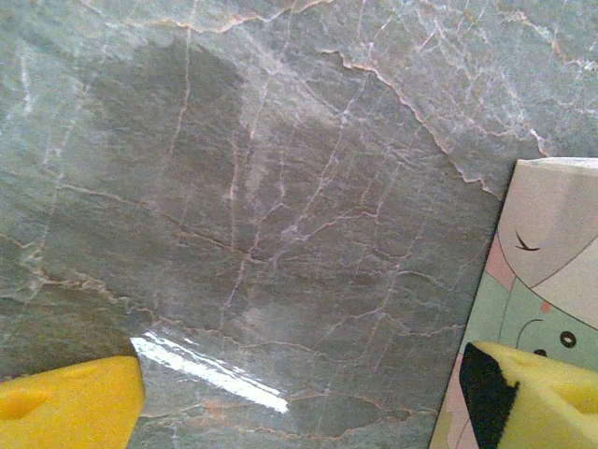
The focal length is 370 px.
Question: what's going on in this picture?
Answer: a gripper with yellow fingers is over a grey-green veined stone surface, with a pastel item printed with cartoon faces at the right.

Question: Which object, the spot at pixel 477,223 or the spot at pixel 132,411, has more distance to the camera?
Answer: the spot at pixel 477,223

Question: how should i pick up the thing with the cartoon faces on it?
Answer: gently, by its edges

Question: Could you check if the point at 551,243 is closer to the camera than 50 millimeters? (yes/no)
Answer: no

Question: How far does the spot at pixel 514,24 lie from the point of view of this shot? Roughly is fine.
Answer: about 97 millimeters

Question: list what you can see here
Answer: marbled stone surface, cartoon-printed item, yellow gripper fingers

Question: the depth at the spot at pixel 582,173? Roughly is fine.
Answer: about 89 millimeters

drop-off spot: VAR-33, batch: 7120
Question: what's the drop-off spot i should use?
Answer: the drop-off spot is VAR-33.

